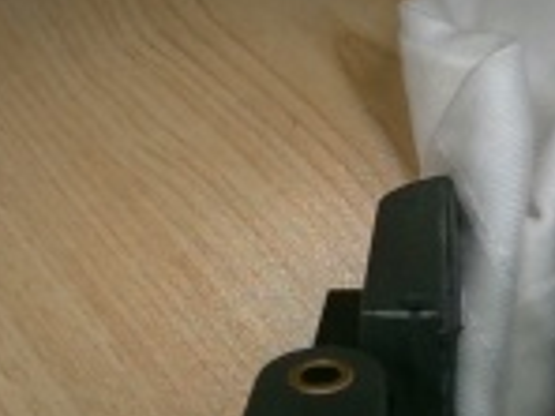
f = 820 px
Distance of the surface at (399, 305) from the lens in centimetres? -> Roughly 7.3 cm.
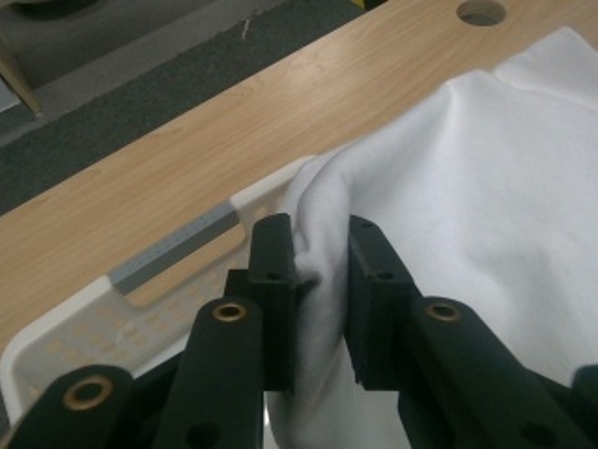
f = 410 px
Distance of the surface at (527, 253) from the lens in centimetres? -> Roughly 11.2 cm.
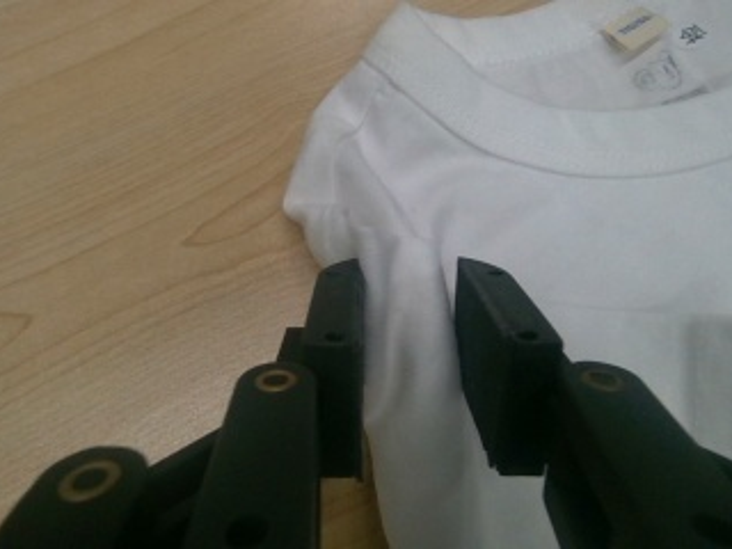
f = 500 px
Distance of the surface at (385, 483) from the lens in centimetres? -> Roughly 8.5 cm.
